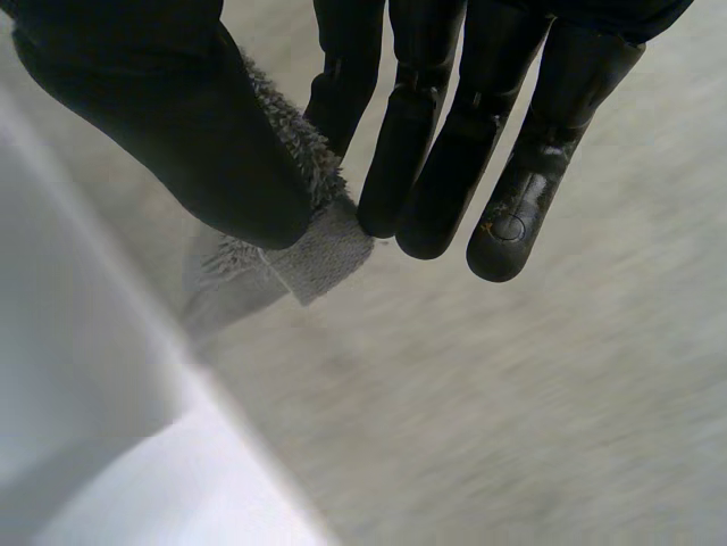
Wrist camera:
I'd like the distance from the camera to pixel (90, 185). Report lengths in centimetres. 60.9 cm
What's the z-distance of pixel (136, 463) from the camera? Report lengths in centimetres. 45.8 cm
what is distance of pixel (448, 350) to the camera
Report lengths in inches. 22.9 in
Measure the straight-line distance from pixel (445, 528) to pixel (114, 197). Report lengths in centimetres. 62.9 cm
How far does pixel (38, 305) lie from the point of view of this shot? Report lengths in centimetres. 47.9 cm
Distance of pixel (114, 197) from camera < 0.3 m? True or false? false
